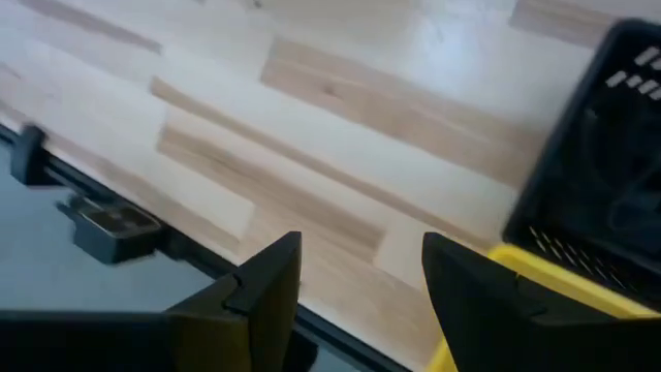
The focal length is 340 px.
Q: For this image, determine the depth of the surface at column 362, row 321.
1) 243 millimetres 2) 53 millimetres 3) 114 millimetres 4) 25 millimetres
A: 1)
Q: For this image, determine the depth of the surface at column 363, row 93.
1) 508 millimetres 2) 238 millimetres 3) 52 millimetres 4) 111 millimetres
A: 2)
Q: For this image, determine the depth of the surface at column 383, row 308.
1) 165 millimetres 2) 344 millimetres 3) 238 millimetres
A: 3)
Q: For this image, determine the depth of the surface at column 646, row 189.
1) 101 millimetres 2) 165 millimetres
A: 2)
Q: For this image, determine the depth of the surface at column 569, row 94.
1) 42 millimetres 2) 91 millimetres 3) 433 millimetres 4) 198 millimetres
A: 4)
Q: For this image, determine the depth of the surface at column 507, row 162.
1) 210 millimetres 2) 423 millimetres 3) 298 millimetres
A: 1)
